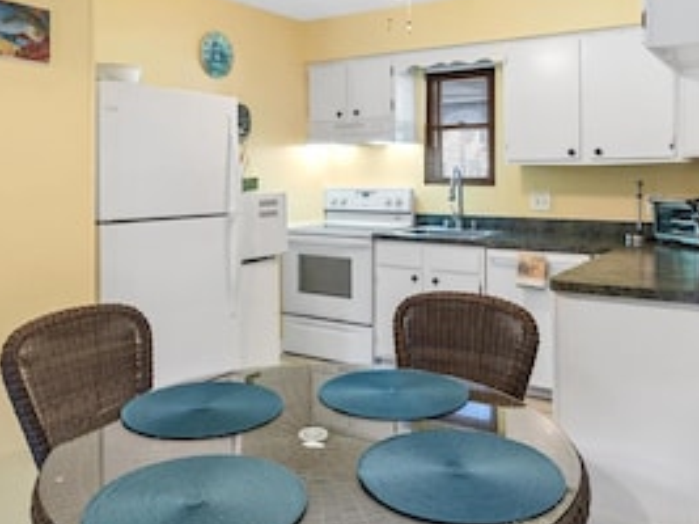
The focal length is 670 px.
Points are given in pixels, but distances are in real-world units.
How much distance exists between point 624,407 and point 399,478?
155cm

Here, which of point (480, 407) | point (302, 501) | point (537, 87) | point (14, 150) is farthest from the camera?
point (537, 87)

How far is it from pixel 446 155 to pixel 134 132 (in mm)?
2733

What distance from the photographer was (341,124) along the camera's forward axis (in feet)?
16.0

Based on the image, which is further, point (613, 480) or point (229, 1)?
point (229, 1)

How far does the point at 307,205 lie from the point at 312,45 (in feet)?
4.03

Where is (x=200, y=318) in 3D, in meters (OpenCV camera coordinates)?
(-0.67, 0.22, 3.03)

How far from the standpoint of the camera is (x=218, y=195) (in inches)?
123

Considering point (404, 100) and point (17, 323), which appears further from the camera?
point (404, 100)

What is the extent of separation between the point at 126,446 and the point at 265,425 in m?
0.30

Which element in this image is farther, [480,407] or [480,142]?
[480,142]

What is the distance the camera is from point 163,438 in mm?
1528

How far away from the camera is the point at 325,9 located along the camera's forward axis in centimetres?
459

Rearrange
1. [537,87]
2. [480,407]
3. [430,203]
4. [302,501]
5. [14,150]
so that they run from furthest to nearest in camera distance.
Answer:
[430,203], [537,87], [14,150], [480,407], [302,501]

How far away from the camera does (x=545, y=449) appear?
4.90ft

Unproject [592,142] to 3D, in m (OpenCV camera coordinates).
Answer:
(1.44, -0.74, 4.00)

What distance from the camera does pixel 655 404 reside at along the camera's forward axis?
8.25 feet

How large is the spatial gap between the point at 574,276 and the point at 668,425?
1.97ft

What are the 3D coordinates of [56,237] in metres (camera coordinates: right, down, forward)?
(-1.08, -0.11, 2.44)

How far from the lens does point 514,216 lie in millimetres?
4684

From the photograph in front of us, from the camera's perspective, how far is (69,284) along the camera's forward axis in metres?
2.51

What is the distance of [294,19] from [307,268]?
6.16ft

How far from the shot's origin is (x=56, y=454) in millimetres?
1477
